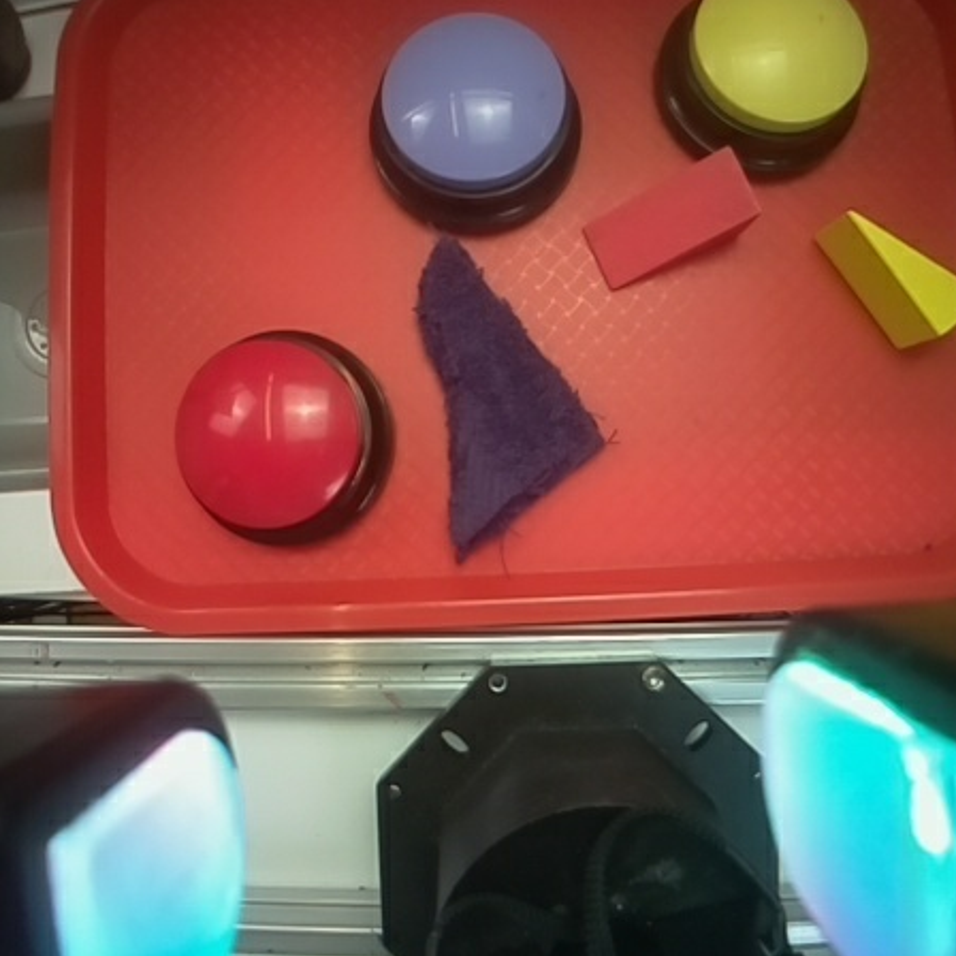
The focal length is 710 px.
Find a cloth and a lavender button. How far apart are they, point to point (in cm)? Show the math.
Cloth: pixel (487, 397), depth ≈ 28.0 cm
Lavender button: pixel (474, 109), depth ≈ 26.0 cm
Offset in the image plane ≈ 10.7 cm
Depth offset = 28.0 − 26.0 = 2.0 cm
Total distance = √(offset in the image plane² + depth offset²) = √(10.7² + 2.0²) = 10.9 cm
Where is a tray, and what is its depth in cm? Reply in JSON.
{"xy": [139, 205], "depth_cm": 29.2}
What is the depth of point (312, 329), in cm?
29.1
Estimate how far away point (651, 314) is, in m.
0.29
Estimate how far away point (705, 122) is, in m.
0.28
